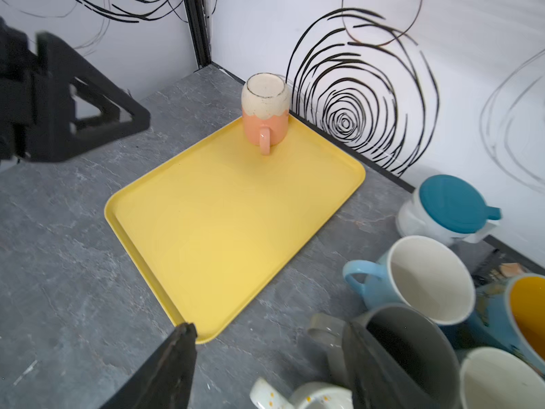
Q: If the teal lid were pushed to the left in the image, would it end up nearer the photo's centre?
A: yes
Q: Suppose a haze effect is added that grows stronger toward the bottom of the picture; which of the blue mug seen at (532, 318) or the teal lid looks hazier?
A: the blue mug
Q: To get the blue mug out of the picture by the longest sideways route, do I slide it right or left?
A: left
